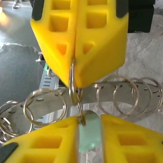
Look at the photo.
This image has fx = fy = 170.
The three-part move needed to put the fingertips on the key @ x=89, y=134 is 0 mm left, 6 mm down and 2 mm back.
